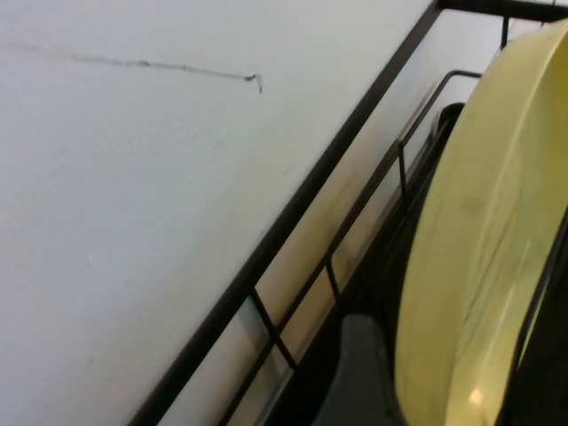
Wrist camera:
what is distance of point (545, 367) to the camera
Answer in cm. 30.9 cm
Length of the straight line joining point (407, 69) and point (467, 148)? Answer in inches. 6.5 in
